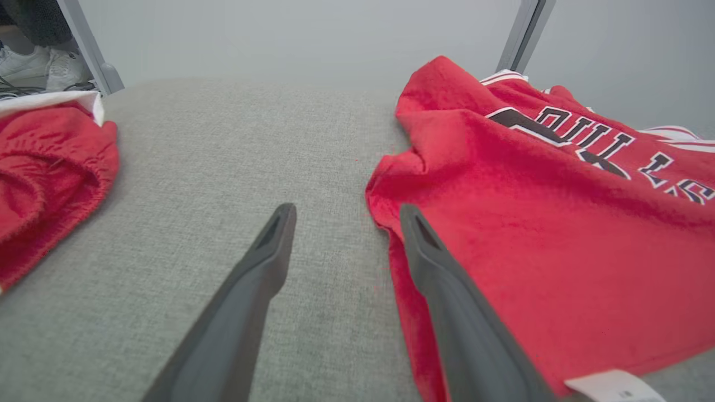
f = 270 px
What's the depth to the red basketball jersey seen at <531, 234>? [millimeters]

175 millimeters.

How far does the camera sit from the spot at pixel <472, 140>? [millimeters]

204 millimeters.

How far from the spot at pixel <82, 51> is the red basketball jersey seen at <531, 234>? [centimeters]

106.1 centimeters.

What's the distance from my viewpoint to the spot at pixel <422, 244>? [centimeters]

8.2 centimeters.

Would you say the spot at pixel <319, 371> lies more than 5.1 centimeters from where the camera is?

Yes.

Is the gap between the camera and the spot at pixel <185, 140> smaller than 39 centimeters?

Yes.

